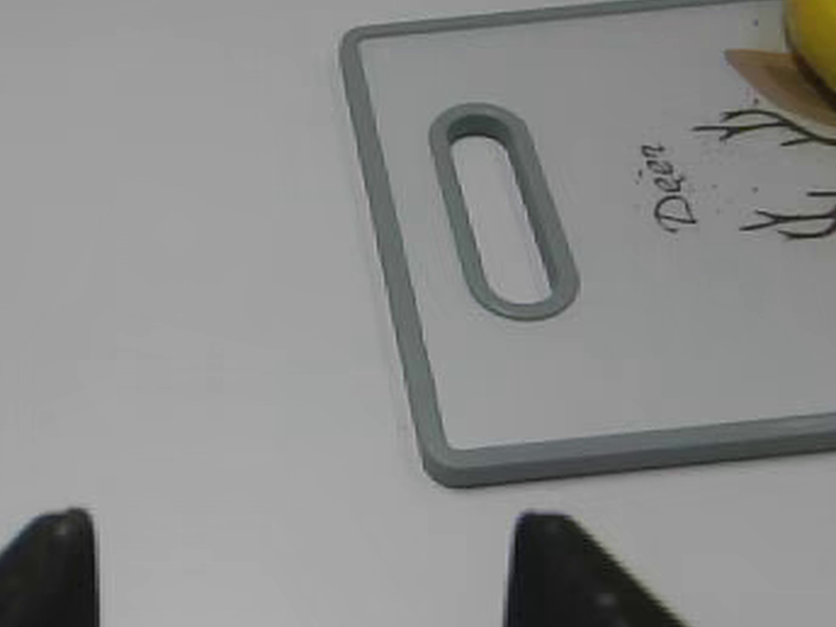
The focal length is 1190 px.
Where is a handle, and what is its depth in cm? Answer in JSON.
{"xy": [475, 120], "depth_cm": 47.7}
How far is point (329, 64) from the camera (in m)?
0.512
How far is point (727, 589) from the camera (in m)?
0.355
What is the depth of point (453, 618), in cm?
35.2
